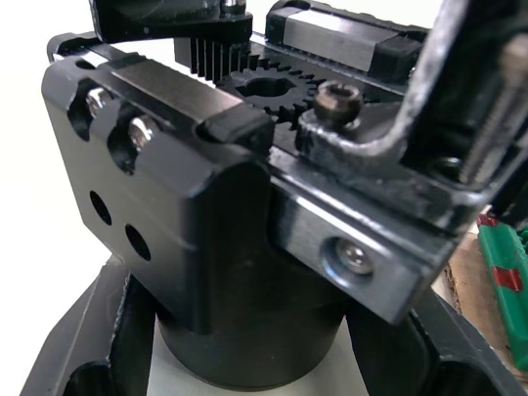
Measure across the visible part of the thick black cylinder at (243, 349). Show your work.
Physical size ~ 3.7 cm
Opposite edges: (173, 353), (331, 345)
Size in the image = sqrt((331 - 173)**2 + (353 - 345)**2) = 158 px
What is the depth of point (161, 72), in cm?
5.9
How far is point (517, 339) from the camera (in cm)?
9.0
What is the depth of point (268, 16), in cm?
7.3
